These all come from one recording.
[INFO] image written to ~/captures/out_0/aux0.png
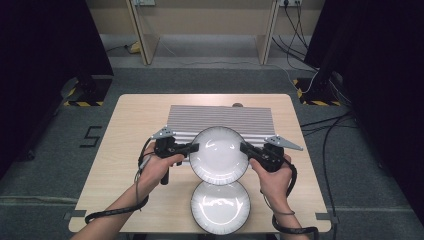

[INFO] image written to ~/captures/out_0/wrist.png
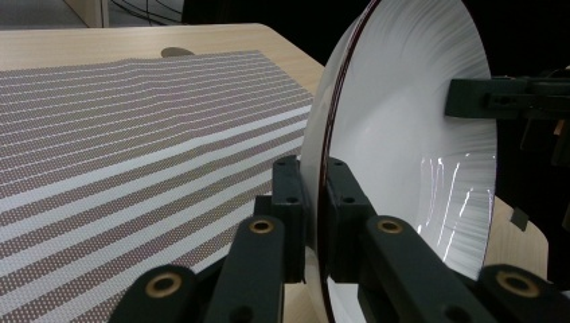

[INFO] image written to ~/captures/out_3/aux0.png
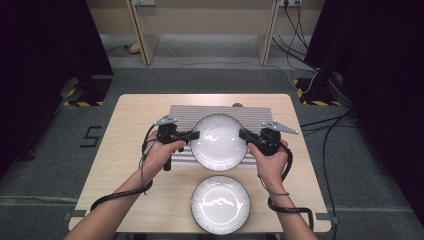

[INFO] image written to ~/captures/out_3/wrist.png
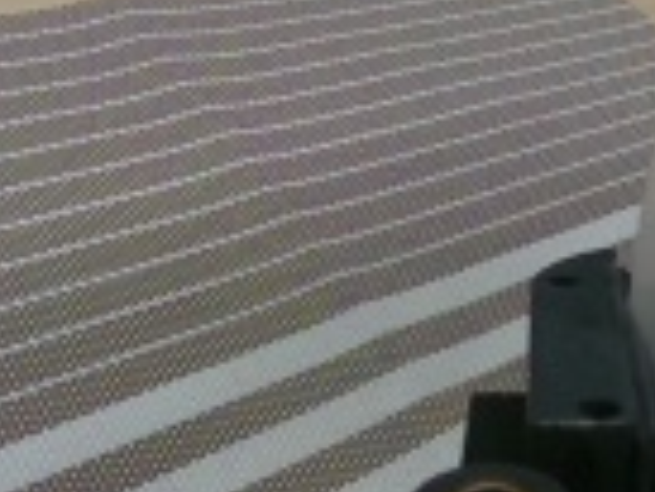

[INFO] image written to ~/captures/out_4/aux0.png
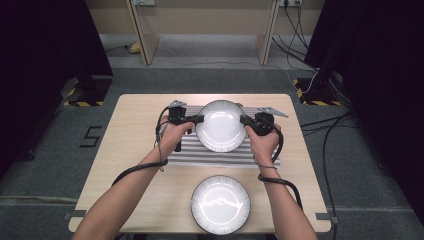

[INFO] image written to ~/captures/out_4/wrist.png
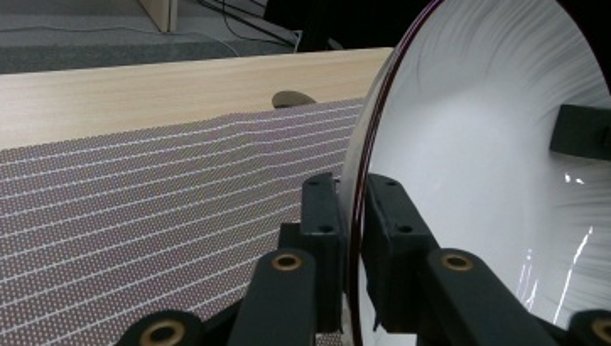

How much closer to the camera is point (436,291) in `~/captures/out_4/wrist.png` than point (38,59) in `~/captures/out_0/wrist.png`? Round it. 24 cm.
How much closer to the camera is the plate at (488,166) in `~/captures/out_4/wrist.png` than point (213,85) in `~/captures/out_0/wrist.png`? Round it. 21 cm.
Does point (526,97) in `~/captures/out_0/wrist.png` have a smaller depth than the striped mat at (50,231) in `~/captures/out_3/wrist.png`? Yes.
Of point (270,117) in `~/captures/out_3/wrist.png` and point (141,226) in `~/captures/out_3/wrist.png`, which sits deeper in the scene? Point (270,117) in `~/captures/out_3/wrist.png`.
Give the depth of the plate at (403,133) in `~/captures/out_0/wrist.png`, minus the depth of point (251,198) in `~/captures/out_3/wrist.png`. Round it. -15 cm.
